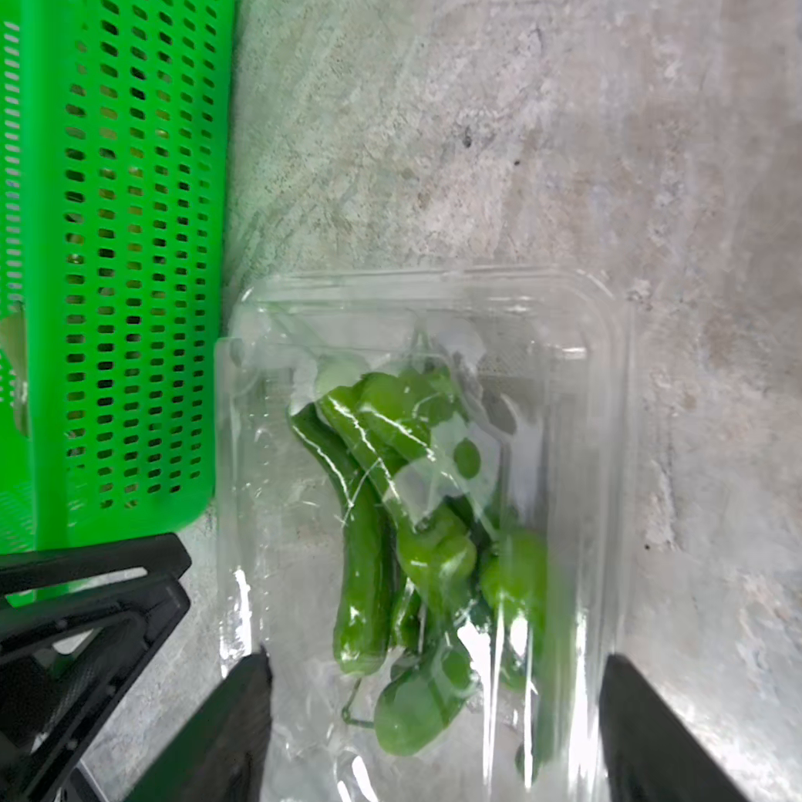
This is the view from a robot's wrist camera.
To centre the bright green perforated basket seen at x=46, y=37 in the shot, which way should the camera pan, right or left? Left.
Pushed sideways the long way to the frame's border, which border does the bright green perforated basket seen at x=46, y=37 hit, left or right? Right.
